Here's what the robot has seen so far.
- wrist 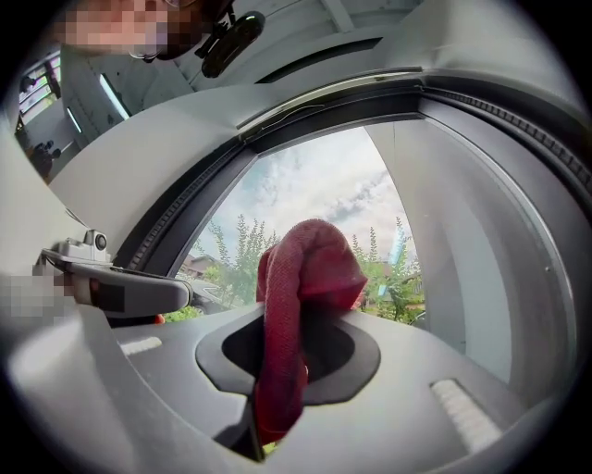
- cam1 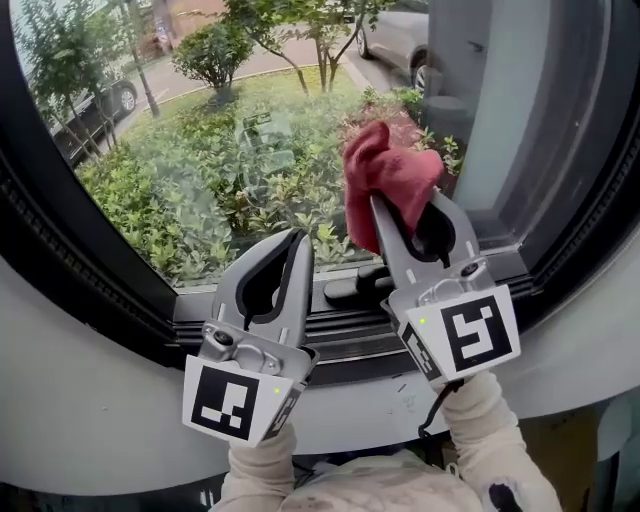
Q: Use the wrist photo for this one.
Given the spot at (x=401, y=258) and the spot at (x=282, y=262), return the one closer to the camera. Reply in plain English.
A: The spot at (x=282, y=262) is nearer the lens.
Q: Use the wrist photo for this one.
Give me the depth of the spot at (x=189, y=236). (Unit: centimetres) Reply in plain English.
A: Depth: 31.0 cm.
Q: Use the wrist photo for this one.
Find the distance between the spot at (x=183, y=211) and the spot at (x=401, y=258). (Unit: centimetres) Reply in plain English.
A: Roughly 236.8 cm.
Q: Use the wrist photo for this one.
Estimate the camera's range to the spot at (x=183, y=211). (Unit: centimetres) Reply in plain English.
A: Around 29.9 cm.
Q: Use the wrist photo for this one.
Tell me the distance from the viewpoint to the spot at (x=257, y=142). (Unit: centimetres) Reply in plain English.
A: The spot at (x=257, y=142) sits about 49.0 cm away.
